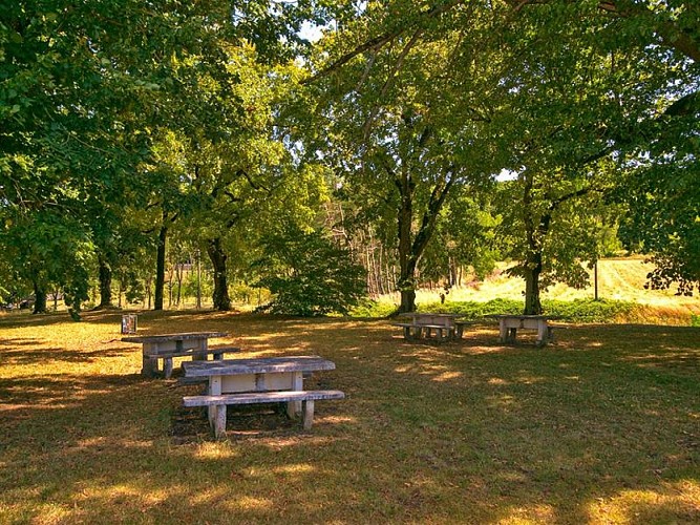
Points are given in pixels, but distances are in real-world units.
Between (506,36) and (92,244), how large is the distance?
7.69m

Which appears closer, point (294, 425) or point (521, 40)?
point (294, 425)

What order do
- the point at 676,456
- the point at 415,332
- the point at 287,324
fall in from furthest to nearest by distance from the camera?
the point at 287,324, the point at 415,332, the point at 676,456

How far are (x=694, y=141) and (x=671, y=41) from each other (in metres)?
1.51

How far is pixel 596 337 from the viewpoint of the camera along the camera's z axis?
43.0ft

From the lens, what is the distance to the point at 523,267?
65.4 feet

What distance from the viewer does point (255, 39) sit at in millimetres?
8539

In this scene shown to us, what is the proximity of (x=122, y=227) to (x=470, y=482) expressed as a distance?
7.24 metres

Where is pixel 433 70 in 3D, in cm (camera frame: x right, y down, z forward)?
(201, -458, 1205)

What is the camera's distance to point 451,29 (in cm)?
934

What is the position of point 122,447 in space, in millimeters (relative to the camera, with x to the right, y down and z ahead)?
(-2142, 1742, 4738)

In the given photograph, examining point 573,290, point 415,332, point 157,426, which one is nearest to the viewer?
point 157,426

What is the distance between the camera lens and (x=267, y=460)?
4.38m

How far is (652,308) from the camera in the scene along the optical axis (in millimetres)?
26828

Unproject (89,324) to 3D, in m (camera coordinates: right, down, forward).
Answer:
(-9.24, 2.22, 17.89)

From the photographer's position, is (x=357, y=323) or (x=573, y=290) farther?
(x=573, y=290)

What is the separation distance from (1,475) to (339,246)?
18.3 m

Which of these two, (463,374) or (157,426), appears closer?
(157,426)

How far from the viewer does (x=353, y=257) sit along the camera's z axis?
22203 mm

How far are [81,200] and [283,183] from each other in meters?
14.4

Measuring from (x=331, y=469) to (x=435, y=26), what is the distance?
6.81m

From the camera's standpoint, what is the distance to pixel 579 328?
1574cm

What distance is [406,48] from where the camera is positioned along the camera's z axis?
7.88m
